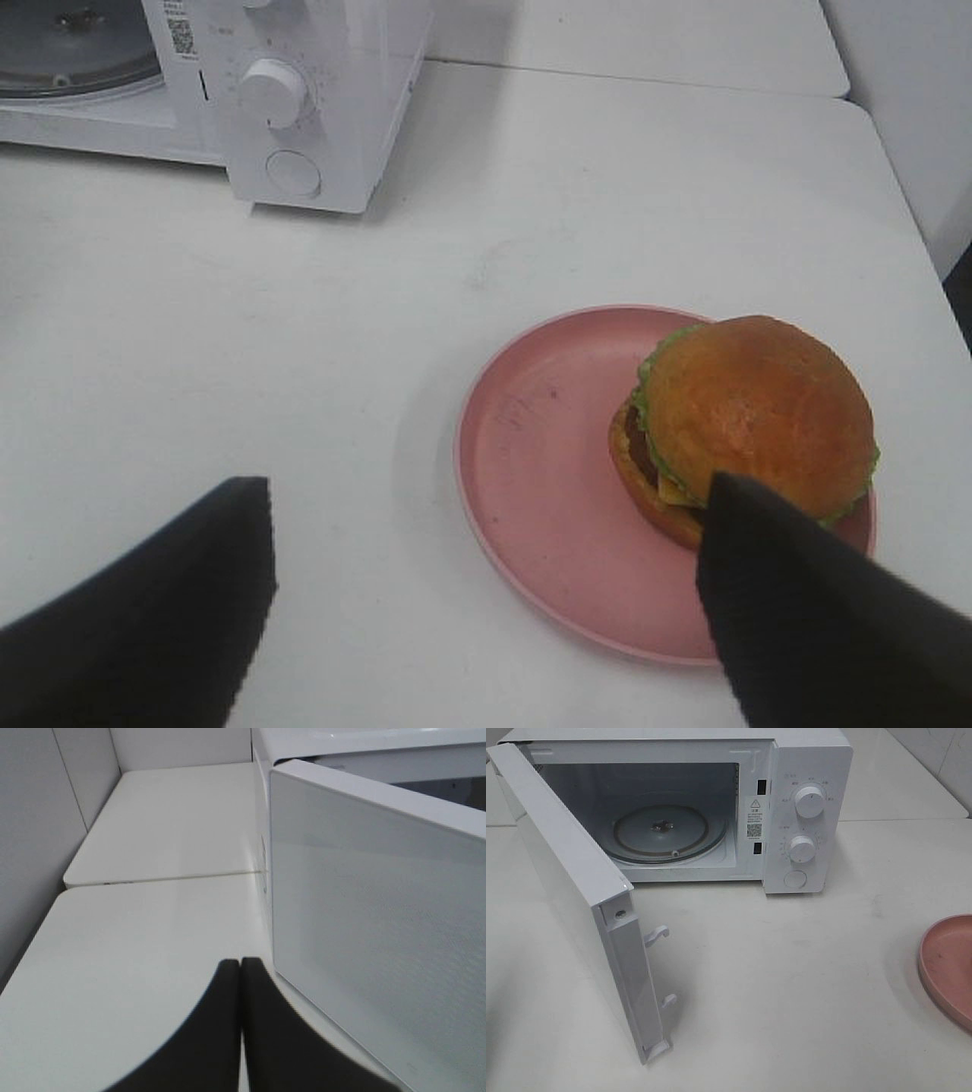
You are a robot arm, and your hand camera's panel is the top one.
In camera coordinates, the round pink plate at (547, 440) has a depth of 418 millimeters.
The Euclidean distance from the gripper fingertips to the burger at (752, 417) is 235 millimeters.
